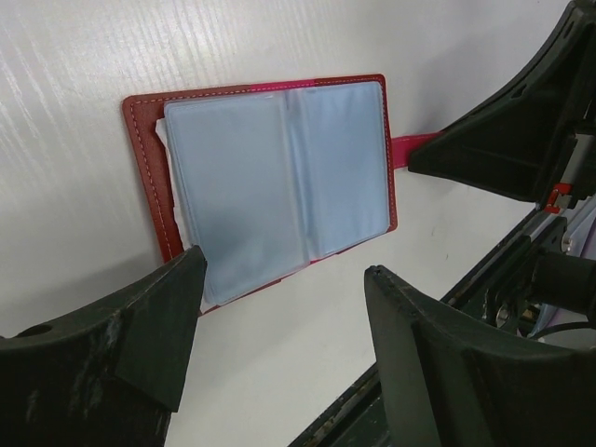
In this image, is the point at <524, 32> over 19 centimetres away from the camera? yes
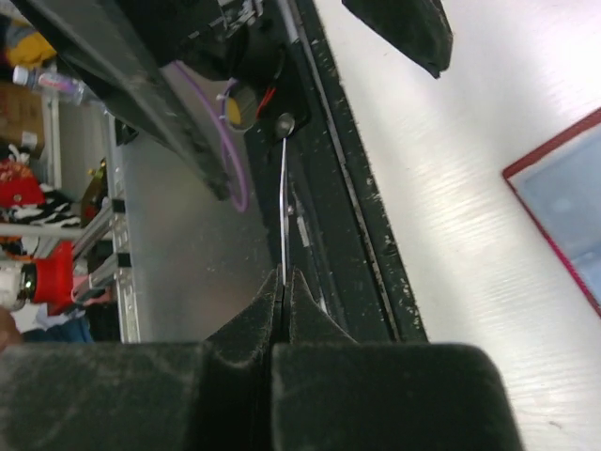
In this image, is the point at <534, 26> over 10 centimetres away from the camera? yes
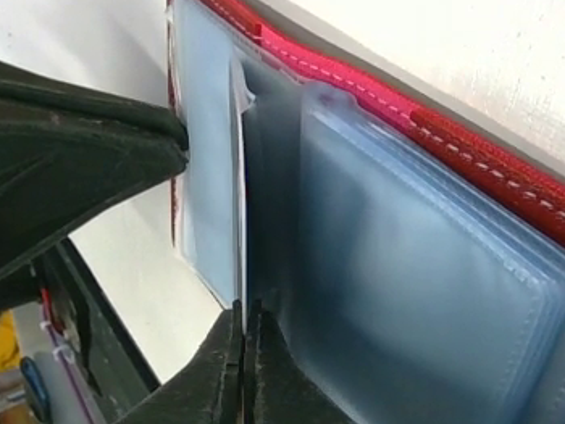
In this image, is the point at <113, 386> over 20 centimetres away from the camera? yes
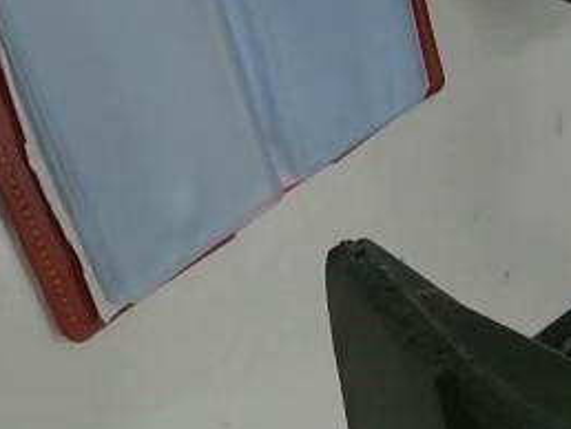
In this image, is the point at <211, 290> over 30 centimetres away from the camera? no
